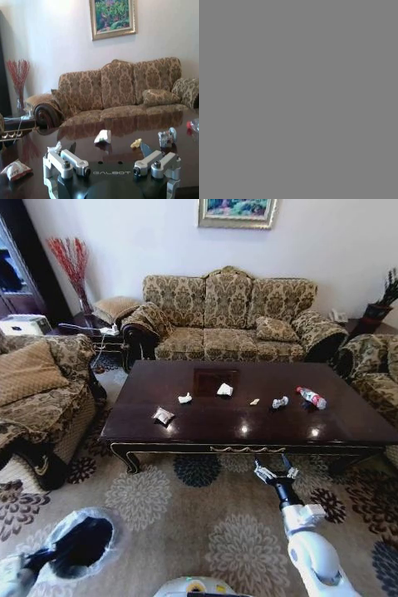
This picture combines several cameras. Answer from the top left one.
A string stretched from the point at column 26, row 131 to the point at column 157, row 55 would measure two hundred thirty-six centimetres.
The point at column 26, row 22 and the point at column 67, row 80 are one hundred twenty-seven centimetres apart.
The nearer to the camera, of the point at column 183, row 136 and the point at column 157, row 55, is the point at column 183, row 136.
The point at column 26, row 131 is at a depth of one hundred eighty-nine centimetres.
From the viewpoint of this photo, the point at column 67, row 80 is two hundred thirty-three centimetres away.
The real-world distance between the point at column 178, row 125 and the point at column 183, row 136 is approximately sixteen centimetres.
